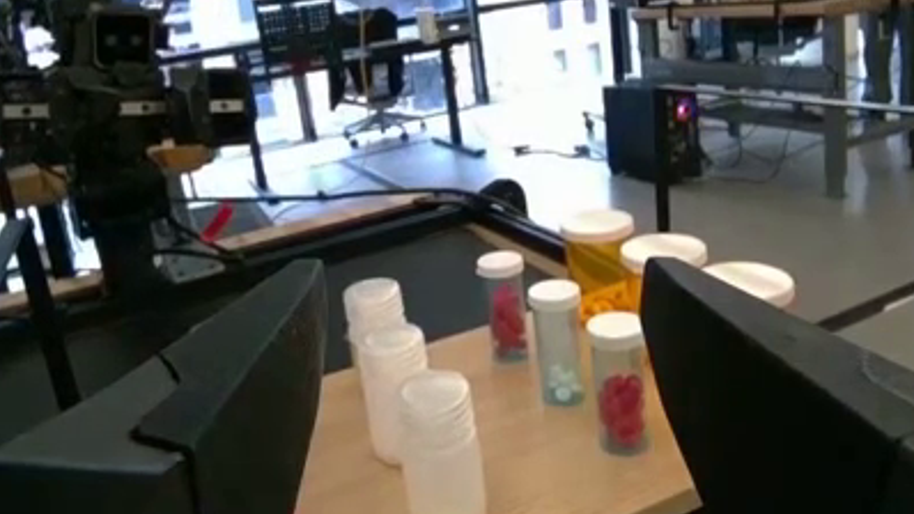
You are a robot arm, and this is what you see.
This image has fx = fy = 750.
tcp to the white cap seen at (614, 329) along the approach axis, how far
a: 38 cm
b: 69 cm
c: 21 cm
c
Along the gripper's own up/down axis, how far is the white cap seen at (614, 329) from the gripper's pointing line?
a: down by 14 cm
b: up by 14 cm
a
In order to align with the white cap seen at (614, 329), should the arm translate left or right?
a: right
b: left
a
